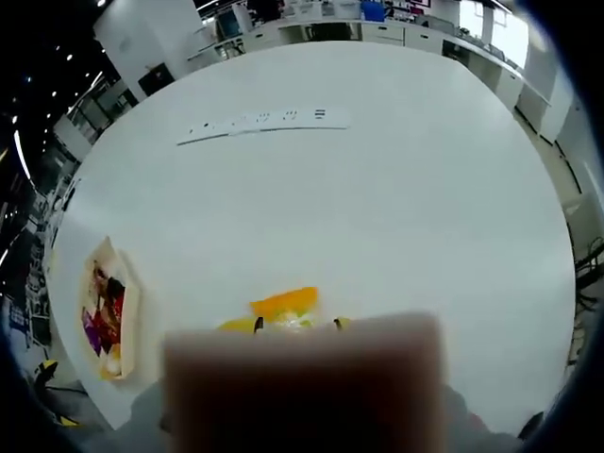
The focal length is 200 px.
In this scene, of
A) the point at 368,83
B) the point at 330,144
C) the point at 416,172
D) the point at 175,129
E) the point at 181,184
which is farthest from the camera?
the point at 175,129

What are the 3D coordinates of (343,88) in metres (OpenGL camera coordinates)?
(0.072, 0.237, -0.269)

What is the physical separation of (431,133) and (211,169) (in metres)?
0.288

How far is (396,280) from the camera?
0.449 ft

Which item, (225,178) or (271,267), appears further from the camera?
(225,178)

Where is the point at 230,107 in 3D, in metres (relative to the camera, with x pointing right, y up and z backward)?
(-0.130, 0.228, -0.306)

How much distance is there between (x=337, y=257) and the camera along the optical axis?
0.155 metres

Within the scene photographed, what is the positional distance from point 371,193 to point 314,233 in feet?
0.210

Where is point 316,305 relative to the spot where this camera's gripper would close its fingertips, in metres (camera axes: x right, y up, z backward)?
(0.000, 0.000, -0.012)

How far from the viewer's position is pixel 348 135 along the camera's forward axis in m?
0.212

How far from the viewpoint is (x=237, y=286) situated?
0.522ft

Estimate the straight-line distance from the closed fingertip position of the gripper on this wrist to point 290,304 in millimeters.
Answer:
20

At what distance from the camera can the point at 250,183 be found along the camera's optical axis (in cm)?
20.6

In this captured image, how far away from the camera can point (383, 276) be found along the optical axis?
14.0 centimetres

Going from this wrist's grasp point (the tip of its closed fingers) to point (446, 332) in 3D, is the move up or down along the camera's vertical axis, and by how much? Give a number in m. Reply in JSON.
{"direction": "down", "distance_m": 0.025}

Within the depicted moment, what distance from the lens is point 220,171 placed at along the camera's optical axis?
22.5 centimetres

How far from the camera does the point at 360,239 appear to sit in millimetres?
157

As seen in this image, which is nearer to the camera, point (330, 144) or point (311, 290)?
point (311, 290)

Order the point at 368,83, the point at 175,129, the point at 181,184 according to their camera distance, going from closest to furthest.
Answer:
the point at 181,184, the point at 368,83, the point at 175,129

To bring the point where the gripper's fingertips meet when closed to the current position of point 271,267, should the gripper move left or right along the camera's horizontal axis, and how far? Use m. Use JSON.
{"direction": "left", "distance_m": 0.035}

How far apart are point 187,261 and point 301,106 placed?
0.848 feet

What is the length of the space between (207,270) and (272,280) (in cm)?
6.6

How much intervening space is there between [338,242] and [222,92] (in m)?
0.437

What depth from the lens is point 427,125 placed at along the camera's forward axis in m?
0.201

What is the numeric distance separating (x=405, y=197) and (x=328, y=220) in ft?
0.247

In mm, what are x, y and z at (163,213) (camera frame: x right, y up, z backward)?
(-179, 21, -217)

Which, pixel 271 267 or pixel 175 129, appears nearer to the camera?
pixel 271 267
